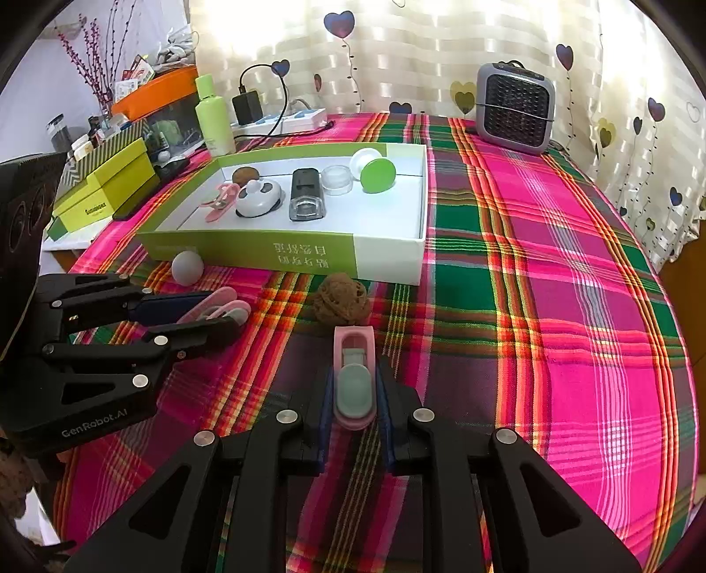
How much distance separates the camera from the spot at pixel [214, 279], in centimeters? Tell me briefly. I'd estimate 18.2 cm.
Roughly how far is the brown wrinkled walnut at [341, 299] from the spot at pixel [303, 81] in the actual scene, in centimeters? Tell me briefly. Approximately 58.3 cm.
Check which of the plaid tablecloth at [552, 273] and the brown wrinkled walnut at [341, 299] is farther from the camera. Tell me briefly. That's the plaid tablecloth.
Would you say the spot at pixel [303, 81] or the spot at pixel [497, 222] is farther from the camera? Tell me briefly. The spot at pixel [303, 81] is the more distant one.
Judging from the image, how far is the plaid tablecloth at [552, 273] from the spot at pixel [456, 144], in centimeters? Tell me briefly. That's roughly 25.3 cm.
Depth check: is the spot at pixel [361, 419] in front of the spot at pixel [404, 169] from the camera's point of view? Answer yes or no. yes
